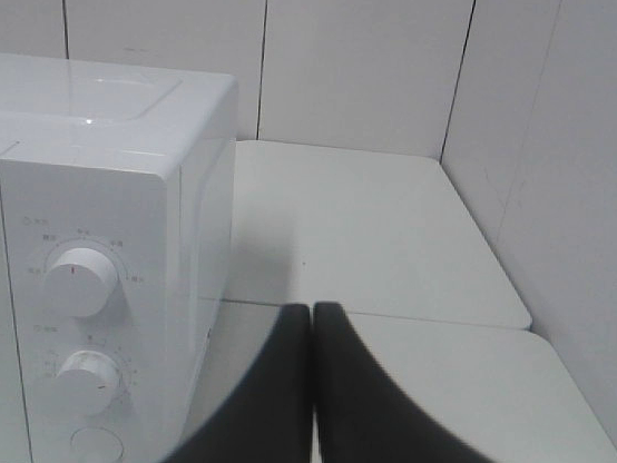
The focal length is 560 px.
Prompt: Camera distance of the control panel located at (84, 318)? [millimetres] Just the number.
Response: 335

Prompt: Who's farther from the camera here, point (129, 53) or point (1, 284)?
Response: point (129, 53)

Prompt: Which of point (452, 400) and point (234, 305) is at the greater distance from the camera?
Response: point (234, 305)

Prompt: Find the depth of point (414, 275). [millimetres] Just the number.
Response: 642

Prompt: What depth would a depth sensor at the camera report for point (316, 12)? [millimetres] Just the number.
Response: 840

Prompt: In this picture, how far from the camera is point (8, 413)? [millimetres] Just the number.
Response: 368

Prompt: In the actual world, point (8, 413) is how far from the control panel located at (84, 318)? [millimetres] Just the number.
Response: 95

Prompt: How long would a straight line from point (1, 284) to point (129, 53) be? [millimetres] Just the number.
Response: 628

